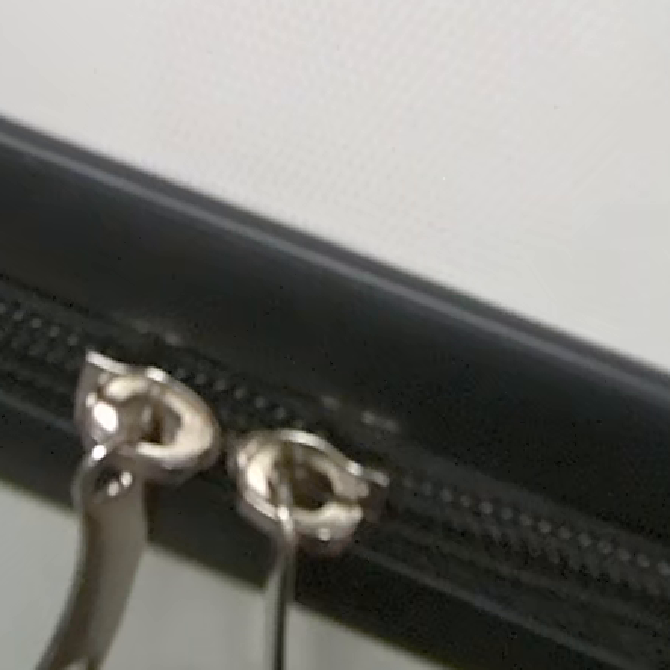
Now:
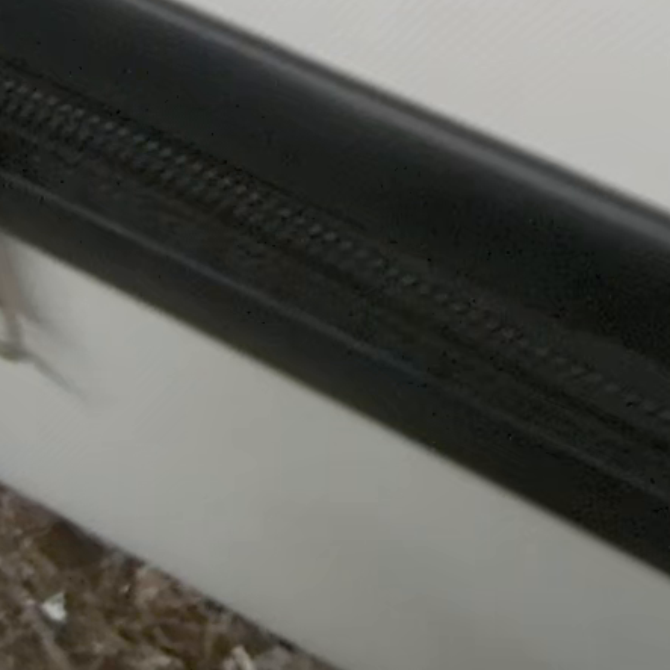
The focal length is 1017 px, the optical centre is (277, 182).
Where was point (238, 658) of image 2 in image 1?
out of view
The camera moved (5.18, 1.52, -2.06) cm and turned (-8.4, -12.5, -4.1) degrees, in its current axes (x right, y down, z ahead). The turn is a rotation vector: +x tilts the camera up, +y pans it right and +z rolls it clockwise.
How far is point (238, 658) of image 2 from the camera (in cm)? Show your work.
In image 1: out of view, so can't triangulate
Depth ≈ 20.1 cm
